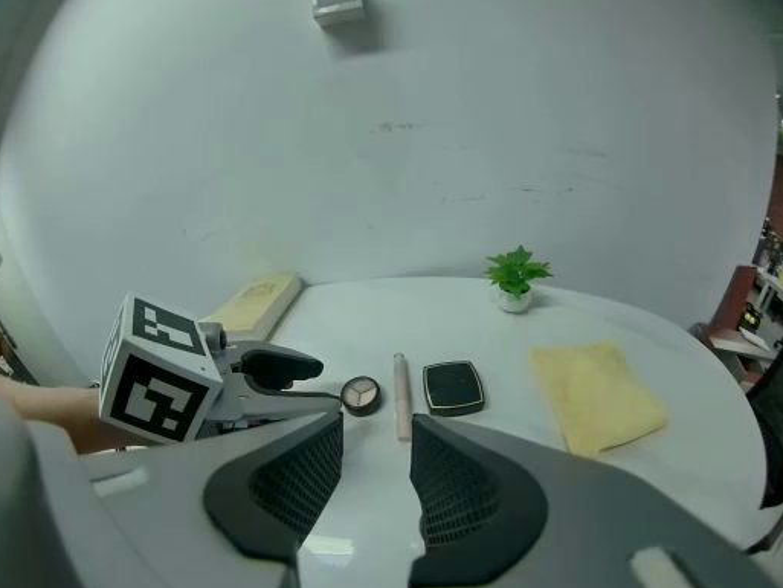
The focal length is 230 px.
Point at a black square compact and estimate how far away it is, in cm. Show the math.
Location: (454, 388)
Edges: (424, 393), (482, 384)
Size in pixels = √((482 − 424)² + (393 − 384)²) = 59 px
Physical size ≈ 6.9 cm
Depth = focal length × physical size ÷ size in pixels = 230 × 6.9 ÷ 59 = 26.9 cm
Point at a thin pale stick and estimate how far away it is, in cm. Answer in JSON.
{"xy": [400, 397], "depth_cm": 26.7}
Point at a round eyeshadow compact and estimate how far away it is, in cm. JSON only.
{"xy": [359, 394], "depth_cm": 27.5}
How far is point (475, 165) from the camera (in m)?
0.397
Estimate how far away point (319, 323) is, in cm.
43.6
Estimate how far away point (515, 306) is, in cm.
35.7
